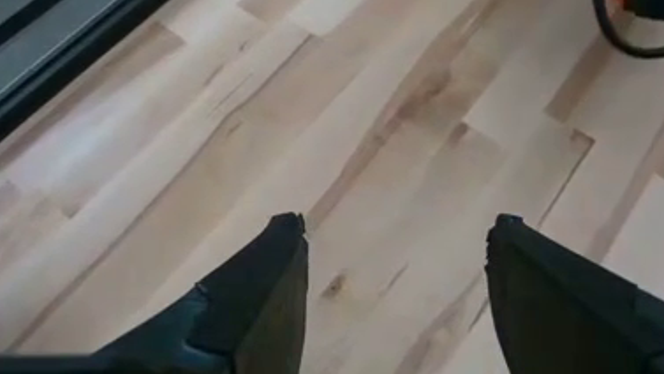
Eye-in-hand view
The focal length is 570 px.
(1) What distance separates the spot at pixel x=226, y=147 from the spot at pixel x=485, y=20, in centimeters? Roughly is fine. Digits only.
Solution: 24
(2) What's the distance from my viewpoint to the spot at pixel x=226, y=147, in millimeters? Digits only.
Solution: 428
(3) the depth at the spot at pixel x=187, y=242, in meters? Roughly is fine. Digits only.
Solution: 0.40
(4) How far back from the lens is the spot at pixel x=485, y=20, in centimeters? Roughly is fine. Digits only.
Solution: 46
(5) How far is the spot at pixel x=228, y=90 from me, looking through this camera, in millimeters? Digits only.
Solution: 450
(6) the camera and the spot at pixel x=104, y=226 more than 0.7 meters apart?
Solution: Nope.
